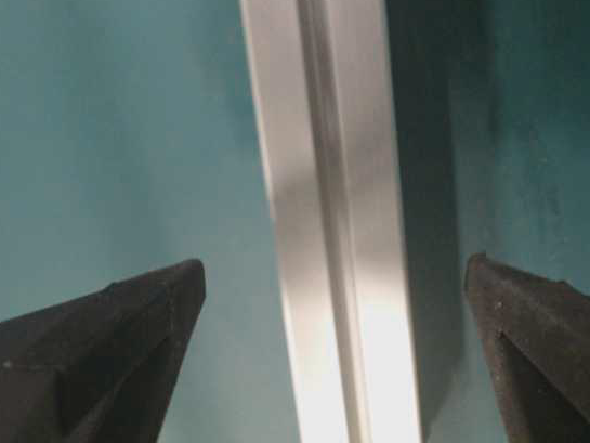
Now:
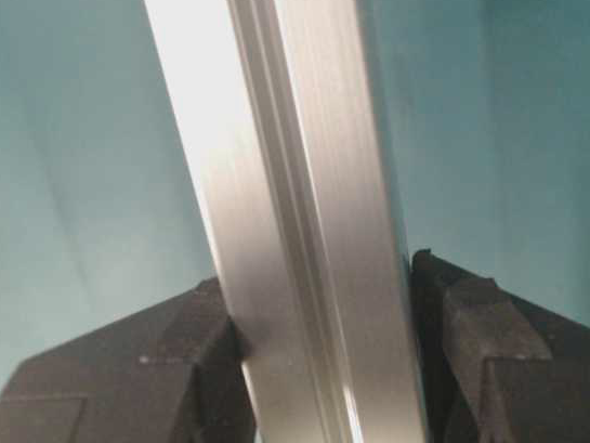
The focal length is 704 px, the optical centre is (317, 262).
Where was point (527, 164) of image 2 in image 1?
out of view
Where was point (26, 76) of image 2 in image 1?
out of view
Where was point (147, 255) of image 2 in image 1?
out of view
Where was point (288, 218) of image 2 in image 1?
moved
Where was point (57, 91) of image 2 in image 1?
out of view
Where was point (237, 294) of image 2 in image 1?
moved
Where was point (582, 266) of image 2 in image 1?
out of view
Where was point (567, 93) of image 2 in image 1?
out of view
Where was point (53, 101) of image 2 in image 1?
out of view
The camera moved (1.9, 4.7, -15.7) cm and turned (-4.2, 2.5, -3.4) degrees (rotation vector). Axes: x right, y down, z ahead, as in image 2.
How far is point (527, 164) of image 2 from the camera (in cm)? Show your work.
Match in image 1: out of view, so can't triangulate
Depth by eye ≈ 36.7 cm
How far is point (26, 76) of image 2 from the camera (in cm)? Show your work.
Match in image 1: out of view, so can't triangulate
Depth by eye ≈ 35.5 cm
